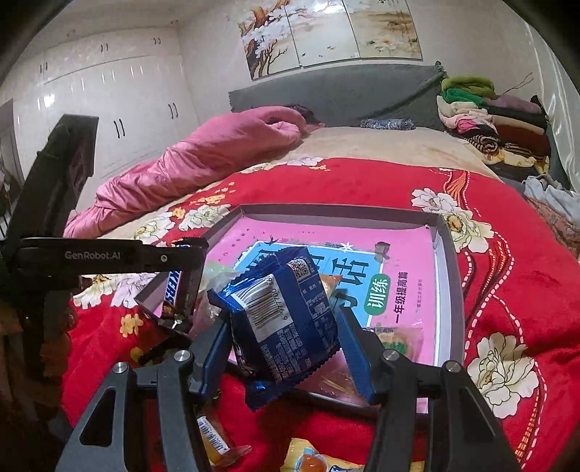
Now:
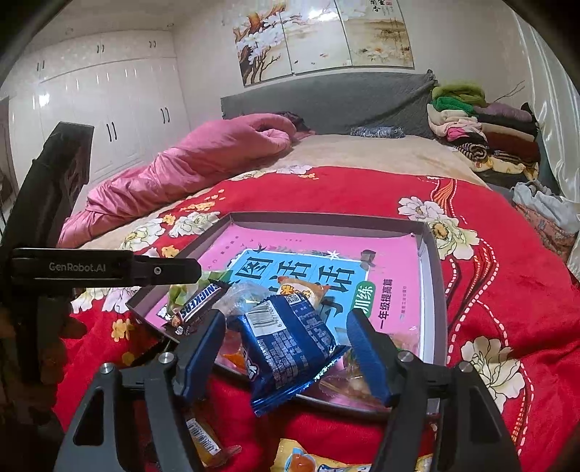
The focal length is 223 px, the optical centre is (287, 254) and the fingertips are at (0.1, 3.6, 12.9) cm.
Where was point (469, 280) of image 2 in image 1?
[485, 274]
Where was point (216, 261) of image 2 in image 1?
[227, 254]
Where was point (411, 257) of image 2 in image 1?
[426, 250]
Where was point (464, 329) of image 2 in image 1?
[480, 325]
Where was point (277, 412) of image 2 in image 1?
[289, 410]
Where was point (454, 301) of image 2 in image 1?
[470, 295]
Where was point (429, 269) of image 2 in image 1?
[444, 262]
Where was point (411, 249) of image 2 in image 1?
[426, 241]
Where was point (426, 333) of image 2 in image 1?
[442, 328]
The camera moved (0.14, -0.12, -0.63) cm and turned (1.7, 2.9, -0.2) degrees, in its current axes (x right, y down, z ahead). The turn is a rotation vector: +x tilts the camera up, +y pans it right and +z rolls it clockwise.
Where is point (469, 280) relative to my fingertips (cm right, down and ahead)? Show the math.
Same point in image 1: (485, 274)
Lens distortion: too large to triangulate
Estimated depth ≈ 16.4 cm
Right of the camera ≈ 18.0 cm
Down from the camera ≈ 2.6 cm
From the fingertips = (right, down, depth) - fingertips = (18.0, 2.6, 16.4) - (0.1, 3.6, 12.9) = (17.9, -1.0, 3.5) cm
Would the fingertips close on that exact spot? no
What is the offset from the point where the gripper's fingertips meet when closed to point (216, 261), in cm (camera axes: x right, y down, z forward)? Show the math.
Same point in image 1: (227, 254)
Lens distortion: small
Corrected for the turn = (227, 254) rotated by (-1.7, -2.9, 0.2) degrees = (215, 260)
Shift in x = 215 - 216 = -1 px, too small to triangulate
Estimated depth ≈ 29.4 cm
Right of the camera ≈ -9.6 cm
Down from the camera ≈ 1.1 cm
From the fingertips = (right, down, depth) - fingertips = (-9.6, 1.1, 29.4) - (0.1, 3.6, 12.9) = (-9.7, -2.5, 16.5) cm
Would the fingertips close on that exact spot? no
